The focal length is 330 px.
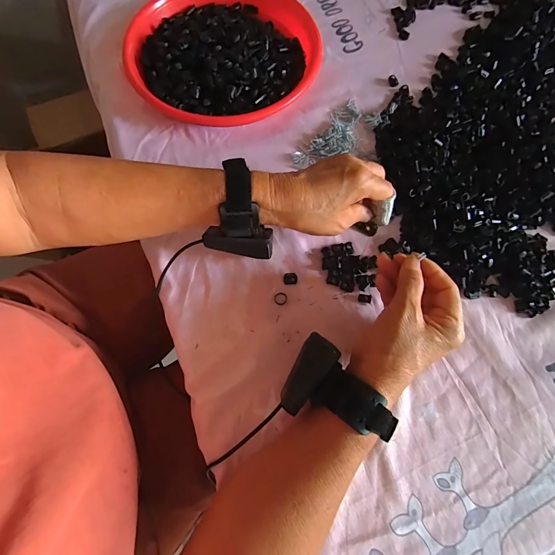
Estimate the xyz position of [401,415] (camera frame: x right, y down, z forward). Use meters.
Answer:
(0.123, 0.136, 0.326)

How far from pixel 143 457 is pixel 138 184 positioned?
1.010 ft

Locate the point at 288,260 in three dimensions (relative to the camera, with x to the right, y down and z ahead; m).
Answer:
(0.013, -0.019, 0.373)

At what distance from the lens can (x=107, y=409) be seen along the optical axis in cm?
28.9

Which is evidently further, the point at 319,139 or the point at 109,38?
the point at 109,38

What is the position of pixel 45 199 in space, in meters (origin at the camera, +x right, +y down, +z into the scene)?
(-0.185, -0.062, 0.264)

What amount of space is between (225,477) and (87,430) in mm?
128

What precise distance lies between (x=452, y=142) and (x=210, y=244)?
1.047ft

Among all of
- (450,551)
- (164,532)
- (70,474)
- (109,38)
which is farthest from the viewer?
(109,38)

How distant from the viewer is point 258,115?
1.332 feet

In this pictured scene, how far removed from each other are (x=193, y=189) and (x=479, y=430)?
35.2 centimetres

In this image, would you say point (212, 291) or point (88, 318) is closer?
point (212, 291)

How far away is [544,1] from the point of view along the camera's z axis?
0.49 metres

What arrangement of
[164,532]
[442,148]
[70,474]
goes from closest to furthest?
1. [70,474]
2. [164,532]
3. [442,148]

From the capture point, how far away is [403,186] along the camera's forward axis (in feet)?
1.28

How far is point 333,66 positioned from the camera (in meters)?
0.46

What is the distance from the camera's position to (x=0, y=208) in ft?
0.82

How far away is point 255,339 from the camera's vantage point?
34.4 centimetres

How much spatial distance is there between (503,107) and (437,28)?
17.5 centimetres

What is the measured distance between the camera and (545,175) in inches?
14.92

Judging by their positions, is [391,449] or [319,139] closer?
[391,449]

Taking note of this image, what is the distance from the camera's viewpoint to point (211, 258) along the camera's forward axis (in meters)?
0.37

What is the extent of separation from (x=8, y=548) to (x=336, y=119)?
1.593ft
